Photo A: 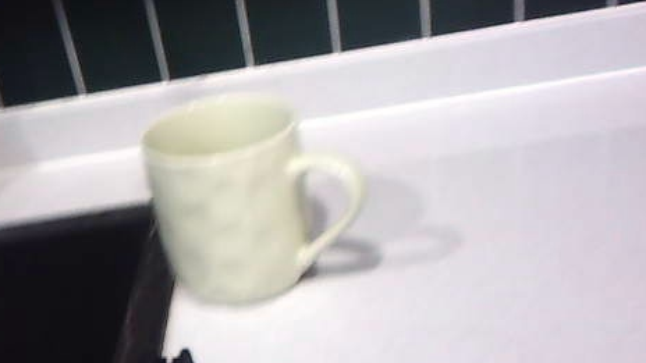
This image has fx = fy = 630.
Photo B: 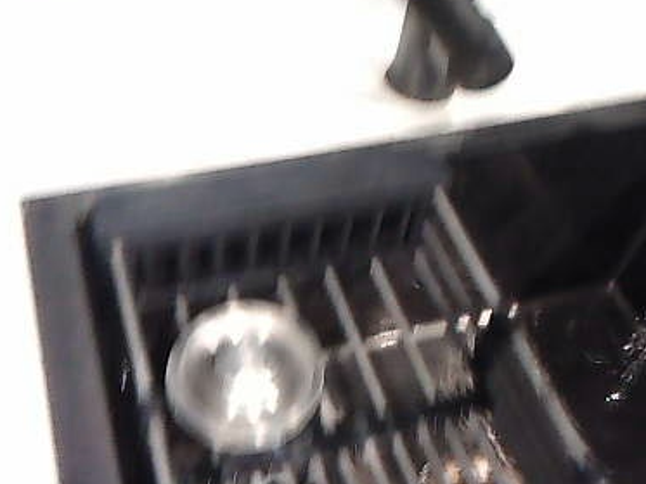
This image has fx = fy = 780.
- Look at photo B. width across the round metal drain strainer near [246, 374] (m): 0.085
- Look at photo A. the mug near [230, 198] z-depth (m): 0.316
